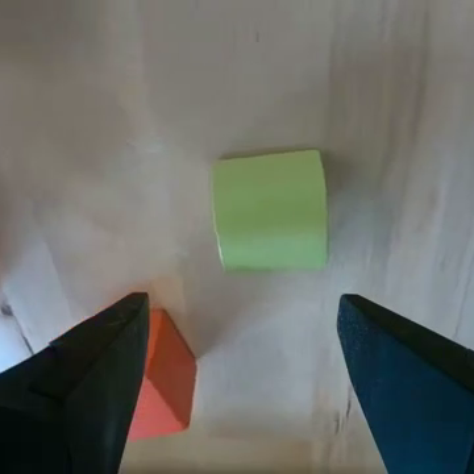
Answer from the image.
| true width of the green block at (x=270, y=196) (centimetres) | 2.8 |
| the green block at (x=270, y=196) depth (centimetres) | 10.5 |
